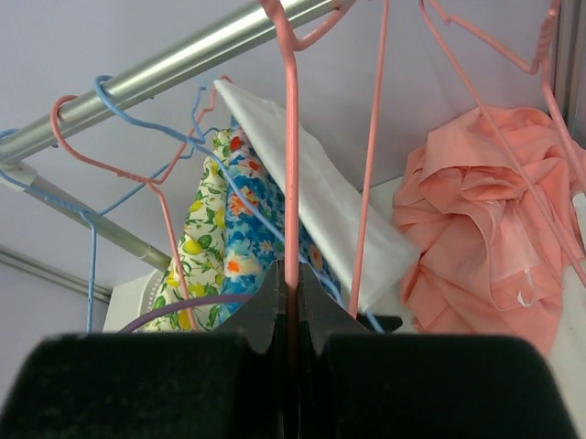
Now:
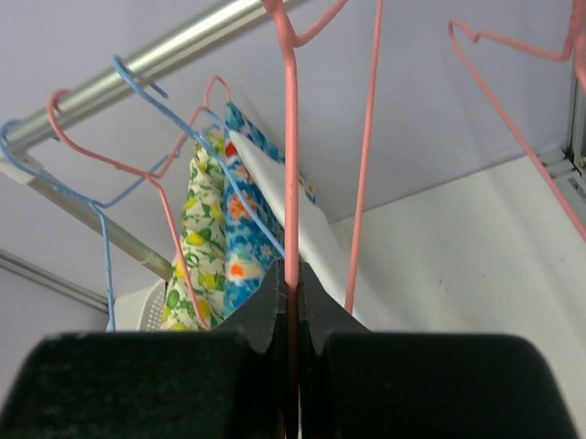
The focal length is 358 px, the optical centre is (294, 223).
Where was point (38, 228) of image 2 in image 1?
[33, 222]
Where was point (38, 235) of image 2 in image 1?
[34, 229]
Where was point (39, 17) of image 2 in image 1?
[21, 15]
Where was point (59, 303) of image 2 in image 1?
[59, 294]
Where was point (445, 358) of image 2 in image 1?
on the gripper
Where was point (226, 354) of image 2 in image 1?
on the gripper
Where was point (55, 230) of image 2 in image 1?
[50, 224]
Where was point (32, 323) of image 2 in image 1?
[33, 314]
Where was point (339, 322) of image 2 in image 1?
on the gripper
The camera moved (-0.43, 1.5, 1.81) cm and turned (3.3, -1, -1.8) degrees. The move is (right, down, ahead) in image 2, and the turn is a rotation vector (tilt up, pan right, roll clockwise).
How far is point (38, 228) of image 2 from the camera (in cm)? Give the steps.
Same point in image 1: (33, 222)
Lens distortion: small
Corrected for the turn = (33, 222) rotated by (-3.3, 1, 1.8) degrees = (42, 235)
Parallax in y = 235 − 228 = 7 px, too small to triangulate
Depth ≈ 77.6 cm
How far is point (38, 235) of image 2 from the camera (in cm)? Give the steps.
Same point in image 1: (34, 229)
Lens distortion: small
Corrected for the turn = (34, 229) rotated by (-3.3, 1, 1.8) degrees = (43, 241)
Parallax in y = 241 − 235 = 6 px, too small to triangulate
Depth ≈ 79.7 cm
